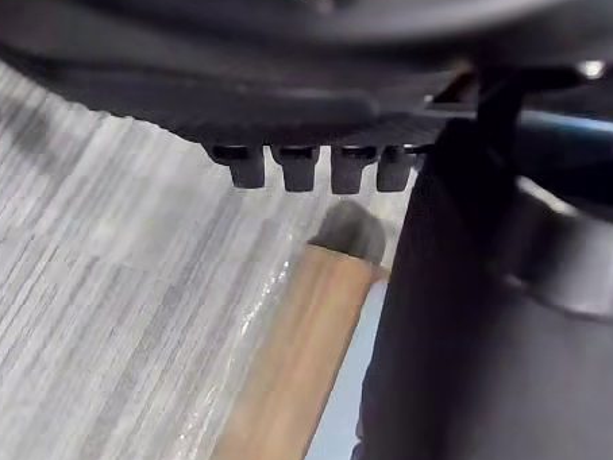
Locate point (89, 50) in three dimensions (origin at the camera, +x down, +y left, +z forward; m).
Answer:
(-0.021, 0.025, 0.048)

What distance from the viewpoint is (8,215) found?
55.8cm

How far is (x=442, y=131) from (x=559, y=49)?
22 millimetres

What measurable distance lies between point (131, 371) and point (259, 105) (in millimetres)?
743

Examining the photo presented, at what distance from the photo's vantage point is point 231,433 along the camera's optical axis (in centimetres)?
80.1

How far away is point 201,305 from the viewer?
0.755m

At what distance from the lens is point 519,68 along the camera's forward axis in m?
0.047

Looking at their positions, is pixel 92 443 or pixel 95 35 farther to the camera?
pixel 92 443

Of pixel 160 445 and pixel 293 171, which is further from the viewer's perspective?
pixel 160 445

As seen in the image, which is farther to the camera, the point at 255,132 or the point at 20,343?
the point at 20,343

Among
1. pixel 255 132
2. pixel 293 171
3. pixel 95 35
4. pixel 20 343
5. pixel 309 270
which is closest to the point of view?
pixel 95 35

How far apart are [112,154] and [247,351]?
453mm

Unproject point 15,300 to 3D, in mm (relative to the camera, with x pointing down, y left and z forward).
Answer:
(97, 401, 582)

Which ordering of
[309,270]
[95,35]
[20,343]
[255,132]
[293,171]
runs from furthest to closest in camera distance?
1. [309,270]
2. [20,343]
3. [293,171]
4. [255,132]
5. [95,35]

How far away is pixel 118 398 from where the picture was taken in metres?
0.692

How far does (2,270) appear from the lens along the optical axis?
56.6 centimetres

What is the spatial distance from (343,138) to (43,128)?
60.7cm

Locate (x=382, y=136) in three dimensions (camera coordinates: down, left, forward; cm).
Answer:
(-1.9, -1.6, 8.1)

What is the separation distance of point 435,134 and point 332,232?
74.5 cm

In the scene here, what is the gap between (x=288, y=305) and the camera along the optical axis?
0.815m

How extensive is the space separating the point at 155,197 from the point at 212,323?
0.856 feet

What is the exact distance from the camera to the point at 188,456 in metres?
0.798

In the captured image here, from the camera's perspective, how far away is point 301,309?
78.7 centimetres
